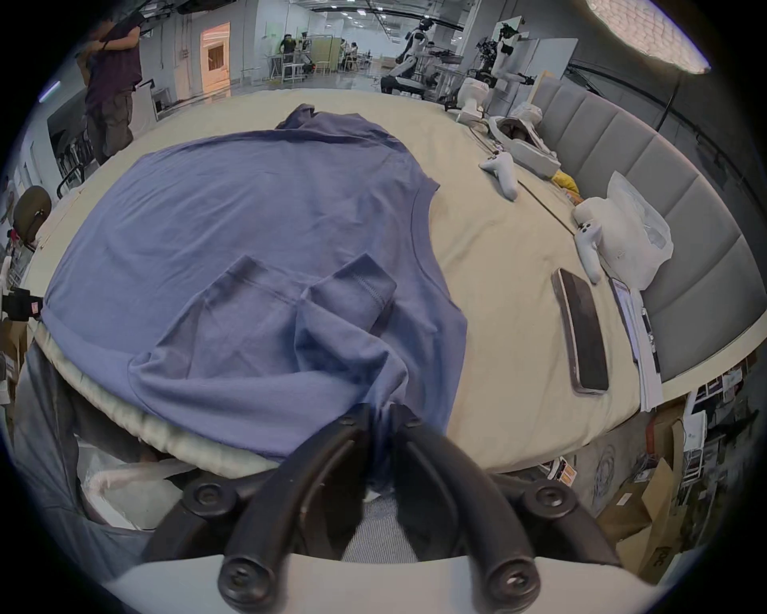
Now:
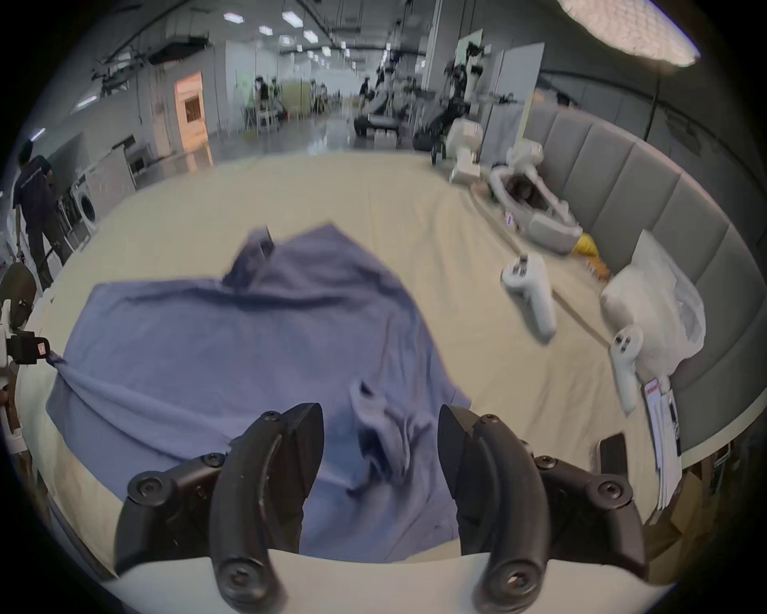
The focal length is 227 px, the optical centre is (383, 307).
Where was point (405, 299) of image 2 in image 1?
[403, 149]
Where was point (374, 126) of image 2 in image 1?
[400, 87]
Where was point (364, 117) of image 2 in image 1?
[391, 78]
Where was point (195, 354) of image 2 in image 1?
[246, 159]
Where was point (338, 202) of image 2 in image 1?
[362, 112]
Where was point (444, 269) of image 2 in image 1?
[434, 148]
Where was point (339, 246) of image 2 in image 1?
[362, 120]
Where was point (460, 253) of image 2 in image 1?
[449, 146]
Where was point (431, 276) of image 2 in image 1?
[424, 148]
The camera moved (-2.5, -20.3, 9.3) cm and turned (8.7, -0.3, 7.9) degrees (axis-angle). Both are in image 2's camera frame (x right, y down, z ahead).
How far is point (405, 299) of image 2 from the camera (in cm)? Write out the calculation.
Match in image 1: (403, 149)
Lens distortion: too large to triangulate
Depth: about 26.2 cm
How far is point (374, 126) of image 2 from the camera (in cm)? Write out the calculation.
Match in image 1: (400, 87)
Lens distortion: too large to triangulate
Depth: about 269.9 cm
